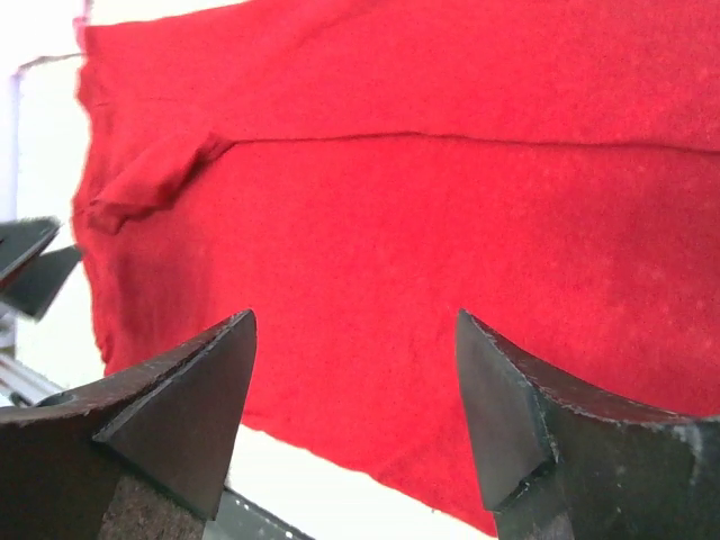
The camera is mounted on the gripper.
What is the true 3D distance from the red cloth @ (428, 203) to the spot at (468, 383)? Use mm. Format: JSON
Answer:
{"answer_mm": 189}
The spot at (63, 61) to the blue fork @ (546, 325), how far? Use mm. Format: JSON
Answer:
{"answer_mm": null}
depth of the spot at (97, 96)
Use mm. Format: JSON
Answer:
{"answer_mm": 502}
